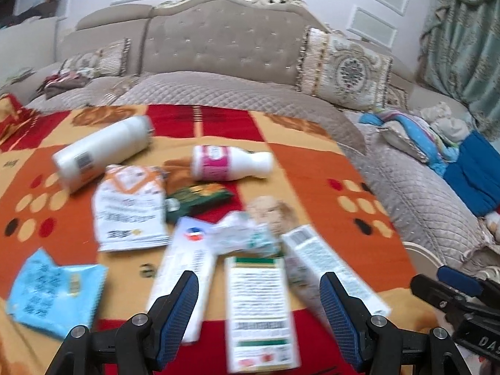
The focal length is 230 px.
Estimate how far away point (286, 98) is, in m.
1.082
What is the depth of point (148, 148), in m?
0.342
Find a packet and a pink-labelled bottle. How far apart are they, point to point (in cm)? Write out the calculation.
Packet: at (193, 200), depth ~ 25.2 cm
Pink-labelled bottle: at (213, 164), depth ~ 28.0 cm
Offset in the image plane ~ 5.3 cm
Depth offset = 28.0 - 25.2 = 2.8 cm
Total distance = sqrt(offset in the image plane**2 + depth offset**2) = sqrt(5.3**2 + 2.8**2) = 6.0 cm
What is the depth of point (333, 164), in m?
0.426
